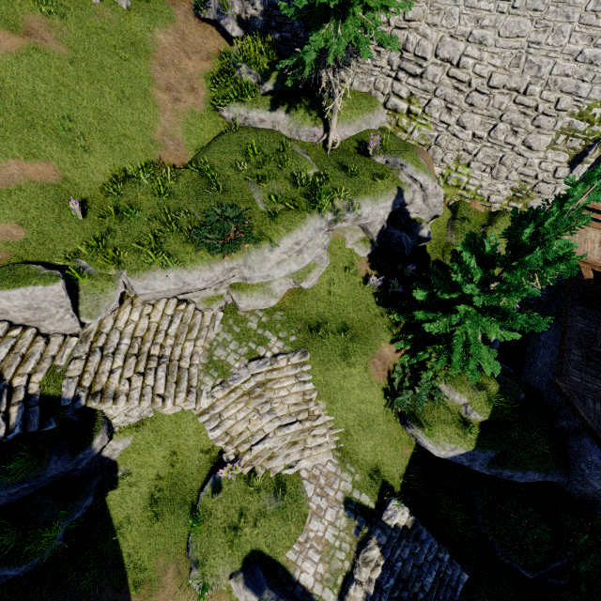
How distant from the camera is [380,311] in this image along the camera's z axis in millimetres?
11945

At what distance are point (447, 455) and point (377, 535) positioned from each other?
366 cm

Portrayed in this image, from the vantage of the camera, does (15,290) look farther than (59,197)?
No

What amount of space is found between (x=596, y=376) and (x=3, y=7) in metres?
24.6

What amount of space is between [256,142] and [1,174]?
8.41 m

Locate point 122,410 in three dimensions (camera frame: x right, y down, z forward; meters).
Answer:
(-5.49, 3.41, 9.27)

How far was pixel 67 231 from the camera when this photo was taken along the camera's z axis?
9891 mm

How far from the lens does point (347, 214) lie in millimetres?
10812

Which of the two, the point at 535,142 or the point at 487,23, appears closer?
the point at 487,23

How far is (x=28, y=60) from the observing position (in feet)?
33.3

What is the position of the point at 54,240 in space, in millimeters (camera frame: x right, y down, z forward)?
(-7865, -1910, 9625)

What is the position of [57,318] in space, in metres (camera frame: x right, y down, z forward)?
(-7.28, 0.55, 9.02)

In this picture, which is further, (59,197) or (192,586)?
(59,197)

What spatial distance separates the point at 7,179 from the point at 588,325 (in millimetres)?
21728

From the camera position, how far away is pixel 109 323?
9.80m

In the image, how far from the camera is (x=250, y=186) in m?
11.2

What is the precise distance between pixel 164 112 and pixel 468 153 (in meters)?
12.9

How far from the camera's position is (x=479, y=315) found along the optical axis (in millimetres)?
8758

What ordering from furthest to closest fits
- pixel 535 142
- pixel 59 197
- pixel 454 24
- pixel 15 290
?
pixel 535 142 > pixel 454 24 > pixel 59 197 > pixel 15 290

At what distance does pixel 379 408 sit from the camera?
36.7 feet

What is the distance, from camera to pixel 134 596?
9414mm

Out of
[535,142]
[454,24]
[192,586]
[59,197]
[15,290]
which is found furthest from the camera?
[535,142]

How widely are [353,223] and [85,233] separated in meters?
9.30
